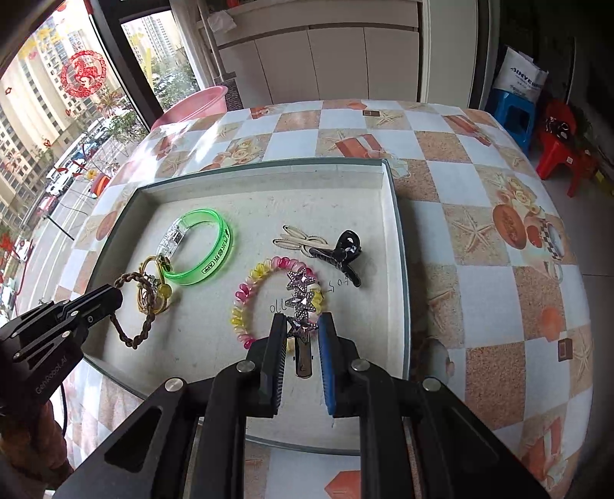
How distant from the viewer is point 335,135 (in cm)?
26.7

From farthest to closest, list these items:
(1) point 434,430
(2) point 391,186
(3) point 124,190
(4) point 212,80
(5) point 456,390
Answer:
(4) point 212,80
(3) point 124,190
(2) point 391,186
(5) point 456,390
(1) point 434,430

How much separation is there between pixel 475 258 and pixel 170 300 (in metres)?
0.265

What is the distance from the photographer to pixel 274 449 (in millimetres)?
120

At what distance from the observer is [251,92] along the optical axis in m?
1.147

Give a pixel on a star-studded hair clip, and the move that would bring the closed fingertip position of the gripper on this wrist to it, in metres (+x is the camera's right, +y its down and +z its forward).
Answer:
[301,299], offset (0.000, -0.010, 0.033)

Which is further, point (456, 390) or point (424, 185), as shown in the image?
point (424, 185)

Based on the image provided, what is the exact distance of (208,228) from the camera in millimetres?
218

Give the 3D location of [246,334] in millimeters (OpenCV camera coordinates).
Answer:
(-38, 50, 155)

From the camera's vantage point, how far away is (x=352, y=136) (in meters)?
0.262

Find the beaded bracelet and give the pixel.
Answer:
[241, 302]

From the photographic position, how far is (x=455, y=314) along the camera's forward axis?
5.60 inches

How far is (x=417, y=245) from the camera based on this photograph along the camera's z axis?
174mm

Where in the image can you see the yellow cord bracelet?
(160, 297)

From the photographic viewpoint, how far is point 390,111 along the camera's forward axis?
0.938ft

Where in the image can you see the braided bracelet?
(142, 330)

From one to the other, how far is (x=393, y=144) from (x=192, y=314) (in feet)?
0.923

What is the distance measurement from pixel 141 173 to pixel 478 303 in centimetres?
47.9

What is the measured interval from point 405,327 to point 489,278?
0.104 meters

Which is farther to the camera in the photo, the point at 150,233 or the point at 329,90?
the point at 329,90

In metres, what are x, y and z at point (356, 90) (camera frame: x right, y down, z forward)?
(0.320, -0.987, 1.069)
